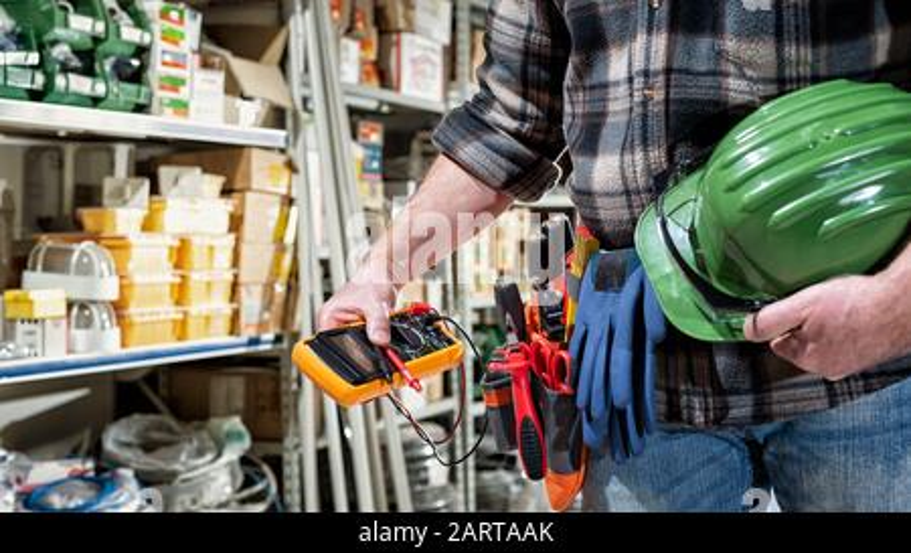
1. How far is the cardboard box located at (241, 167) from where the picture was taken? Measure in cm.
315.0 cm
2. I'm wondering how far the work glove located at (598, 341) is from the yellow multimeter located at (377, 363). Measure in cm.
23.2 cm
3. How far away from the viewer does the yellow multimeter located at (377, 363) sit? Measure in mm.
1643 mm
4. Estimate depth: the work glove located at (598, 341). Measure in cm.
160.0 cm
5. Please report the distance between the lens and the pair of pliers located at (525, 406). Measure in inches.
67.5 in
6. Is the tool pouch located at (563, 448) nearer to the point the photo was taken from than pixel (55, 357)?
yes
